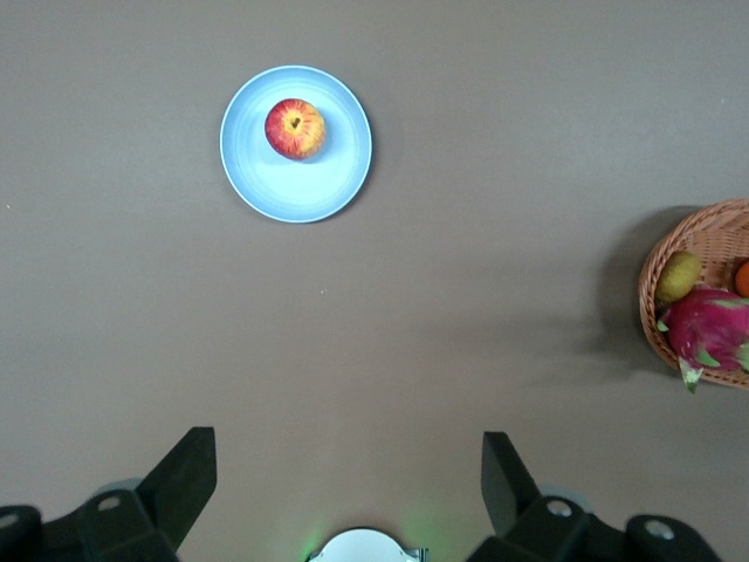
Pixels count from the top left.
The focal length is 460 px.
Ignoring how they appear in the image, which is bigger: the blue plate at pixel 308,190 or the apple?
blue plate

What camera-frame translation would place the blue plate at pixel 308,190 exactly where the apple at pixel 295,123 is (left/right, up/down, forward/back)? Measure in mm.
left: 5, up: 65, back: 73

